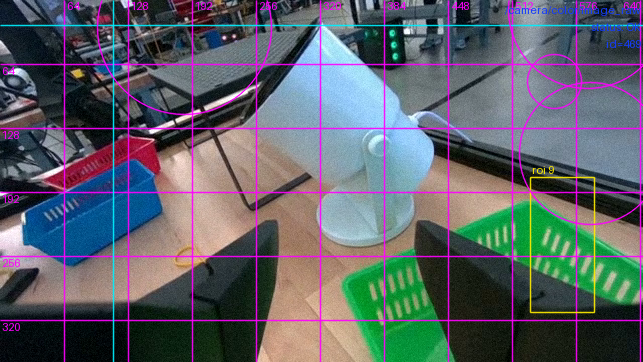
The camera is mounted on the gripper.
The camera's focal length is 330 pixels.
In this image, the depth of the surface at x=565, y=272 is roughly 21.6 cm.
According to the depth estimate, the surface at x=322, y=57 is 22.8 cm from the camera.
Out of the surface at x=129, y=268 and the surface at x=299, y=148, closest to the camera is the surface at x=299, y=148.
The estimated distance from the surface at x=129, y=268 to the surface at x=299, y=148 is 26.6 cm.
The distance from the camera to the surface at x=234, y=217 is 40.7 cm.
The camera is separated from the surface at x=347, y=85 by 23.7 cm.
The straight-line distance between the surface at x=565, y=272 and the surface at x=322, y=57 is 21.9 cm.
